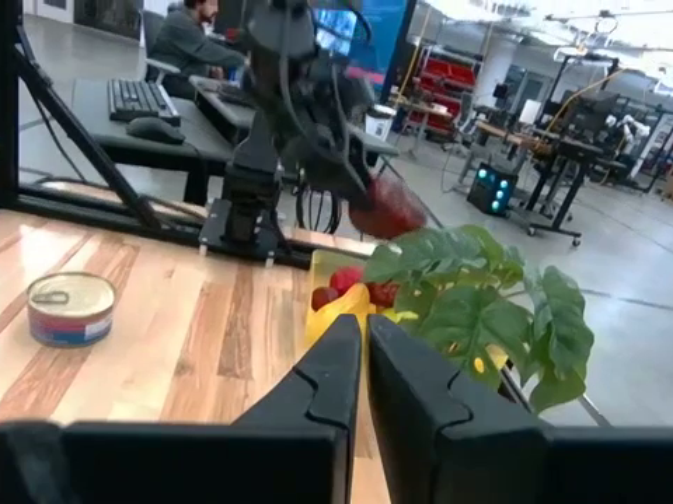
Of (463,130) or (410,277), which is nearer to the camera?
(410,277)

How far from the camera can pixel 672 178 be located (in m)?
5.82

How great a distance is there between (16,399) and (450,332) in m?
0.38

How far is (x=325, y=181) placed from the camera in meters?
0.47

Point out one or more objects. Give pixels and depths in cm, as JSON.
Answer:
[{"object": "apple", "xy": [391, 210], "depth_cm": 50.4}]

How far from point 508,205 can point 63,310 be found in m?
4.92

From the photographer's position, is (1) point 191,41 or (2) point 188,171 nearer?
(2) point 188,171

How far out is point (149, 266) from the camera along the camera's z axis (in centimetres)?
63.8

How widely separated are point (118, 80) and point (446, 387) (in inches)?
57.64

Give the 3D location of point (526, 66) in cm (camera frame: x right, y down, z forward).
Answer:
(224.4, -220.0, 547.0)

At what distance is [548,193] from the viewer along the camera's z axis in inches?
196.31

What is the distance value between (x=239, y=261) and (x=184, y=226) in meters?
0.11

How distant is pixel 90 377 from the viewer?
16.88 inches

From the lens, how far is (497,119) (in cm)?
556.7

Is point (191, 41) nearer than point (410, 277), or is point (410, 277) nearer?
point (410, 277)

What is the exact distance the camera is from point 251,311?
0.61 m

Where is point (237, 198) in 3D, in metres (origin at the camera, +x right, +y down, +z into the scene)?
(-0.157, -0.085, 0.717)

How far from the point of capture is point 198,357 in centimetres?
50.0
